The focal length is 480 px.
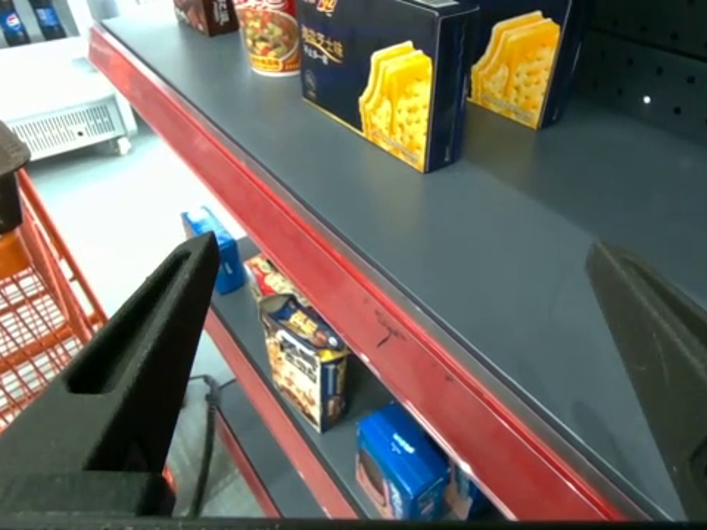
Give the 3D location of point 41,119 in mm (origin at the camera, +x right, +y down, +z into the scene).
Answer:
(-1120, -523, 1782)

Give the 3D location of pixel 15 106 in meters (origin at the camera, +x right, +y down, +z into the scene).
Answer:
(-1.166, -0.548, 1.712)

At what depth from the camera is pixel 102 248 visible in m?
1.607

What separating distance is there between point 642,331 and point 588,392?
15.8cm

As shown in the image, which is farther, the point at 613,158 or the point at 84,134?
the point at 84,134

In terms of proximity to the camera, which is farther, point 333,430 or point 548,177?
point 333,430

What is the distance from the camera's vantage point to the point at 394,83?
0.347 meters

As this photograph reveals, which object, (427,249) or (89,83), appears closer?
(427,249)

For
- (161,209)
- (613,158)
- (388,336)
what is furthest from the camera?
(161,209)

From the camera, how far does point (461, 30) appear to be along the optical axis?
1.015 feet

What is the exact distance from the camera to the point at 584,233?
32.0 cm

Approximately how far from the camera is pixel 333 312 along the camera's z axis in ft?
1.091

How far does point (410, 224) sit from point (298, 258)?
85 mm

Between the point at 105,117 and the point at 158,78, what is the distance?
163.6 cm

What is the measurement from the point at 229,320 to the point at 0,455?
0.713 metres

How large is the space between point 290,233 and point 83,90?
6.025ft

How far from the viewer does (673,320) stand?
0.300 ft

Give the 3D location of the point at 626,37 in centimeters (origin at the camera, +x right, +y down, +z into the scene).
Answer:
(24.0, -20.0, 41.3)

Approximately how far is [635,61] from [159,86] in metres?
0.446

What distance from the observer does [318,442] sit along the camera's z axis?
611mm

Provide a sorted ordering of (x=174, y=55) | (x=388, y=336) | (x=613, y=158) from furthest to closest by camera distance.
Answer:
(x=174, y=55)
(x=613, y=158)
(x=388, y=336)

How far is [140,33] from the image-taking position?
59.9 centimetres

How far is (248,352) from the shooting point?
2.357 ft
